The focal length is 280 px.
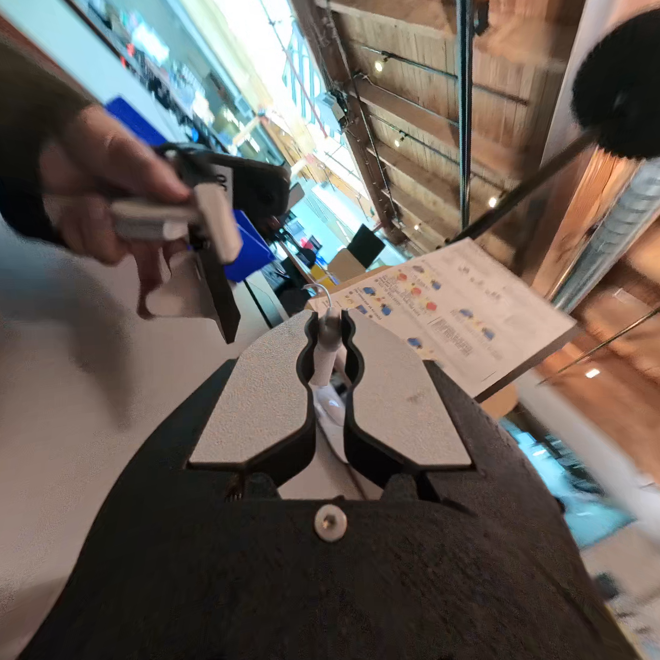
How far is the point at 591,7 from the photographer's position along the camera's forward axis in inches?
46.93

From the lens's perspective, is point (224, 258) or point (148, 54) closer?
point (224, 258)

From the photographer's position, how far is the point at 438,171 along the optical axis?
4.932 m

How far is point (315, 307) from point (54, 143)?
355mm

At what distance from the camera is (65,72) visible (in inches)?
19.19

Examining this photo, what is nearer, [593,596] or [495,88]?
[593,596]

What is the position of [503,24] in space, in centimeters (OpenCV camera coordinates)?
(148.9, -262.2, 237.7)

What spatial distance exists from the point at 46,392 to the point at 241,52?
22.990 feet

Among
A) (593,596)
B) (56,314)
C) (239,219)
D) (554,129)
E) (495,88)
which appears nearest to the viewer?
(593,596)

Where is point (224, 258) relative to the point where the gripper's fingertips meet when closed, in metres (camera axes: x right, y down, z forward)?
(-0.055, -0.030, 0.000)

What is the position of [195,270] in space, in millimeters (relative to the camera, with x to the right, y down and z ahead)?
(-108, -48, 222)

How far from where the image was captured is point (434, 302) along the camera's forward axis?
0.522m

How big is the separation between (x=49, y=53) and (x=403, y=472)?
0.829m

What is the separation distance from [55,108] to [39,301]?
128 millimetres

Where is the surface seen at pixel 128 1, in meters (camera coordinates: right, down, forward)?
(-2.925, -4.774, 4.024)

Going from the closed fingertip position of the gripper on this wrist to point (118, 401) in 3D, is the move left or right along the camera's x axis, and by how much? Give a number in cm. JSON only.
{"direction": "left", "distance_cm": 15.2}

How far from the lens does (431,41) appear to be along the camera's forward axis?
3.210m

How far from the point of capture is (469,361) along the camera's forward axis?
1.491ft

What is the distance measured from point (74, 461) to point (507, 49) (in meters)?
3.600

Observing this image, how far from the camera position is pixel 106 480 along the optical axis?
6.27 inches

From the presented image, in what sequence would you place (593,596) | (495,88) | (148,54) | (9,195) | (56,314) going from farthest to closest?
(148,54), (495,88), (56,314), (9,195), (593,596)

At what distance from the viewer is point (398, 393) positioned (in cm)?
8.2

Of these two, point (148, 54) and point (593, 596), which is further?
point (148, 54)

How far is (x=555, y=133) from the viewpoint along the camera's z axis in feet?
5.279

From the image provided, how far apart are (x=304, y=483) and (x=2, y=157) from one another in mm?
360

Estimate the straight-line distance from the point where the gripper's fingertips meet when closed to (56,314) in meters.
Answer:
0.211

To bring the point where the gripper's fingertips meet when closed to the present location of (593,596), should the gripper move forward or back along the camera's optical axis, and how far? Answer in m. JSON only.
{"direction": "back", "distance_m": 0.100}
